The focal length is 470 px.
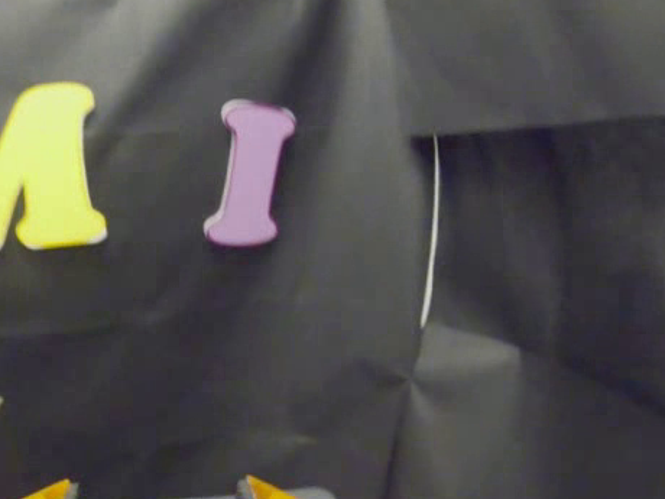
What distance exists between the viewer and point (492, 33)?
642 millimetres

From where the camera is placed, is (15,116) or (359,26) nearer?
(15,116)

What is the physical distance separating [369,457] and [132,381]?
53.6 centimetres

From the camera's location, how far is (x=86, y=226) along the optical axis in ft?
2.197

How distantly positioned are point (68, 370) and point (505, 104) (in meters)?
0.923

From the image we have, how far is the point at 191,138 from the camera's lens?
0.736m

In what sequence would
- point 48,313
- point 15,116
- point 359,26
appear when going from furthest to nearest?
point 359,26, point 48,313, point 15,116

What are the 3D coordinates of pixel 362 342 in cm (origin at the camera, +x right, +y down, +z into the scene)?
(6.3, 20.2, 90.1)

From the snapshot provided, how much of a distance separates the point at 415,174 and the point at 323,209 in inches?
7.60

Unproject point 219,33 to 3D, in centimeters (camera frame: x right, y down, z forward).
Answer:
(-16.0, -43.9, 72.4)

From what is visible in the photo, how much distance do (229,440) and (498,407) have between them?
59.1cm

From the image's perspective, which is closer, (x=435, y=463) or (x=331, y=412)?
(x=435, y=463)

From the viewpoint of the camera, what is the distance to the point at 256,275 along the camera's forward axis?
87.4cm

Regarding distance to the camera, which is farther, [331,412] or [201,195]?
[331,412]

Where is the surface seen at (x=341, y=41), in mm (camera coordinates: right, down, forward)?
(55, -463, 832)

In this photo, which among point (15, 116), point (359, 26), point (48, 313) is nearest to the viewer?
point (15, 116)

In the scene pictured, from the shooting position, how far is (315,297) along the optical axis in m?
0.916

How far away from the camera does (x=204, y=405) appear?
890mm

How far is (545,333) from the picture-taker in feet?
2.229

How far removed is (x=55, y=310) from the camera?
2.256ft

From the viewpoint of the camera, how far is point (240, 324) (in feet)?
2.894

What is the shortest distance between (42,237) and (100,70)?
1.105ft

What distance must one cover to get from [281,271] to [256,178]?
212mm
